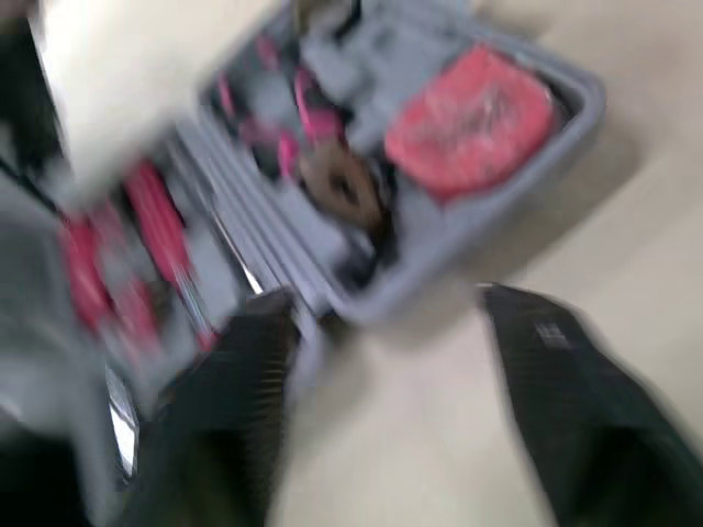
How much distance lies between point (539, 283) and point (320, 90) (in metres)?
0.148

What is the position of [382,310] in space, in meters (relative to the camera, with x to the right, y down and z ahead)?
(0.010, 0.016, 0.144)

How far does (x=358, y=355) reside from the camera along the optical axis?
0.168m

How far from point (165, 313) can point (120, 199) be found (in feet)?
0.307

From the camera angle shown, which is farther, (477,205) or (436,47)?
(436,47)

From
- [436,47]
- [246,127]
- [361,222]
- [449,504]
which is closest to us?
[449,504]

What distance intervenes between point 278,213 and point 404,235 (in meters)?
0.063

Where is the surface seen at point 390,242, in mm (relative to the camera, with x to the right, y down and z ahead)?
(14, -8, 166)

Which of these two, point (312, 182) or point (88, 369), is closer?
point (312, 182)

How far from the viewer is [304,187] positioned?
0.611 ft

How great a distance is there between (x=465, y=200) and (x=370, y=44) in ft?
0.412

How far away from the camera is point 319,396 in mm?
168

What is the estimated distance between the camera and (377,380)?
0.524ft

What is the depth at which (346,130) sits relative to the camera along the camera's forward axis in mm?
204

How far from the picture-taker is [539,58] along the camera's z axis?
0.155m

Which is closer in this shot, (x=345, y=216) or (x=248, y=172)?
(x=345, y=216)

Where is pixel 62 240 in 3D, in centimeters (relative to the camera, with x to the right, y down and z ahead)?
(-17.8, -1.4, 25.9)

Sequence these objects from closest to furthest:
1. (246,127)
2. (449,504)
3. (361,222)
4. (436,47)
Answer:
(449,504), (361,222), (436,47), (246,127)

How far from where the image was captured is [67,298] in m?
0.240

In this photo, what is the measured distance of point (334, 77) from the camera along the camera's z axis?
22.2cm

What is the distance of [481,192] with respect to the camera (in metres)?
0.146

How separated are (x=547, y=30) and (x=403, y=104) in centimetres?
6.8

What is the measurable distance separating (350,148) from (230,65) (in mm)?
124
